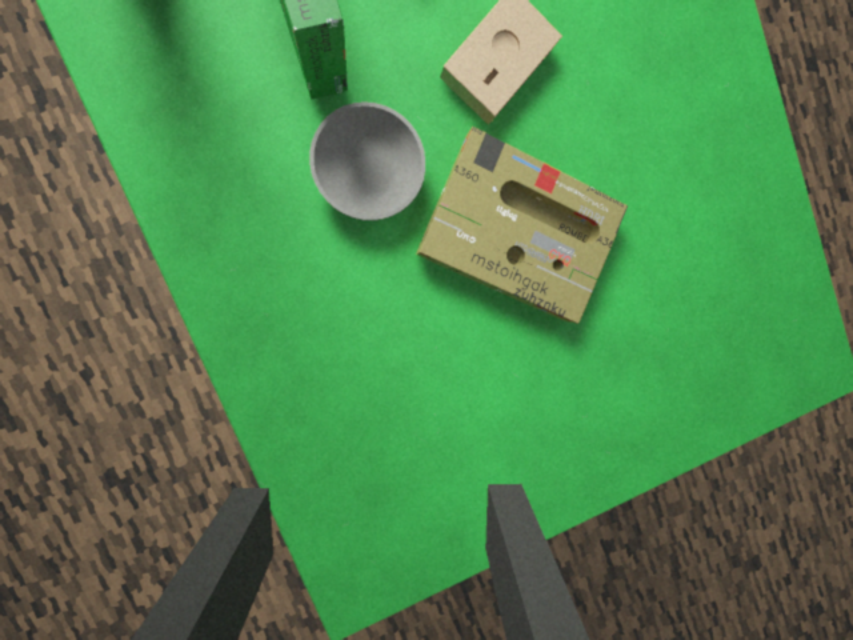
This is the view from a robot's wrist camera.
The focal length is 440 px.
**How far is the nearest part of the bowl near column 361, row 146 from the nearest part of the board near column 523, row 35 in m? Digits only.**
0.056

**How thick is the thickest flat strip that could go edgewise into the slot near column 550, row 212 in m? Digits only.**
0.022

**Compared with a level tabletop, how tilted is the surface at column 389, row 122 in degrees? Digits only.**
56

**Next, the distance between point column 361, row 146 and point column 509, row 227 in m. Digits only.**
0.142

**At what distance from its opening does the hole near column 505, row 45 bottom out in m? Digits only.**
0.004

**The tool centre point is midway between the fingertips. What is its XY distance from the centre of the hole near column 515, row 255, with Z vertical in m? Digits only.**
0.163

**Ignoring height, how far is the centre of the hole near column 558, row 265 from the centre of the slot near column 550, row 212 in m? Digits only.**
0.045

